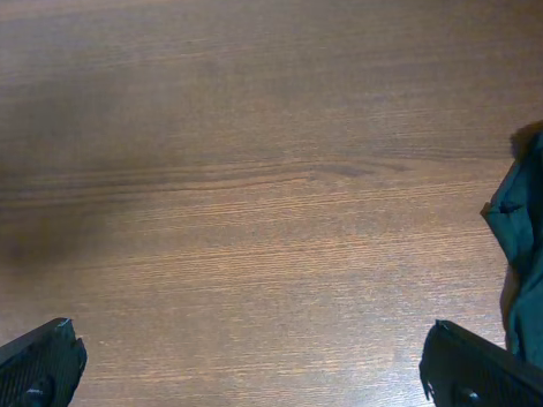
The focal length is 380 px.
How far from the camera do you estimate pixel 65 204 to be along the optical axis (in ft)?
1.250

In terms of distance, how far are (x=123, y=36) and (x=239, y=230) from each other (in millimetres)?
297

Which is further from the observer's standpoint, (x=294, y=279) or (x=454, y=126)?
(x=454, y=126)

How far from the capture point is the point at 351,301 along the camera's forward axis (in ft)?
1.150

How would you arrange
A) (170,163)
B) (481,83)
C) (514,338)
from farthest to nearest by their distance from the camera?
(481,83) > (170,163) > (514,338)

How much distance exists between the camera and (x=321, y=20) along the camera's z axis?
0.468 m

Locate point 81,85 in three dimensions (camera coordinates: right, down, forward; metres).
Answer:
(-0.228, -0.141, 0.434)

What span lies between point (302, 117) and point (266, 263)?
0.553 ft

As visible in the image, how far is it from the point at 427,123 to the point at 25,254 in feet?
1.453

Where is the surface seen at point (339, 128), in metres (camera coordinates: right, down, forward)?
(0.074, -0.082, 0.414)

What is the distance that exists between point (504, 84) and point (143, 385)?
0.491 meters

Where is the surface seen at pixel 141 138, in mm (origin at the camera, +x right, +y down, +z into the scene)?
(-145, -72, 408)

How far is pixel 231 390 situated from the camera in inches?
12.71

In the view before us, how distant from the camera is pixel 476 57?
0.448m

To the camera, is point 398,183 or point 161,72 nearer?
point 398,183

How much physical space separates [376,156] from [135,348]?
11.99 inches

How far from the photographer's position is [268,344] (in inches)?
13.25

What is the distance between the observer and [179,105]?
42.3 cm

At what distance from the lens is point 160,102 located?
1.395 feet

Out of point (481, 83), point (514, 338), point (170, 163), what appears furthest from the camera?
point (481, 83)

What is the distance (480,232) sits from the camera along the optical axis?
1.227ft

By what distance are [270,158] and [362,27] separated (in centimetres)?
21.3

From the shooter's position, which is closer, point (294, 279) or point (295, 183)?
point (294, 279)
